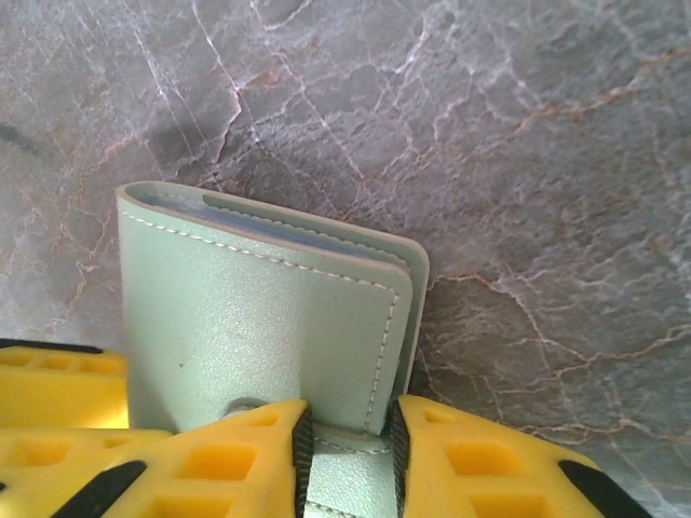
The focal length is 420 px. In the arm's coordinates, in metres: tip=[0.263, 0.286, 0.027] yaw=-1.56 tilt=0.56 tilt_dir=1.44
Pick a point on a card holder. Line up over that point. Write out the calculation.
Card holder: pixel (259, 324)
Spot straight below the gripper: (351, 414)
Gap right in the image ≈ -0.017 m
Gap up in the image ≈ 0.023 m
Image right, in the arm's axes = (cos(yaw), sin(yaw)) = (cos(-1.56), sin(-1.56)) = (0.011, -1.000)
Image up, in the arm's axes = (-sin(yaw), cos(yaw)) = (1.000, 0.011)
Move = gap right × image right + gap up × image up = -0.017 × (0.011, -1.000) + 0.023 × (1.000, 0.011) = (0.023, 0.017) m
Target = tip + move = (0.263, 0.286) + (0.023, 0.017) = (0.286, 0.303) m
Length of the move = √(0.023² + 0.017²) = 0.029 m
Lined up already (within 0.02 m)? 0.029 ≥ 0.02, so no
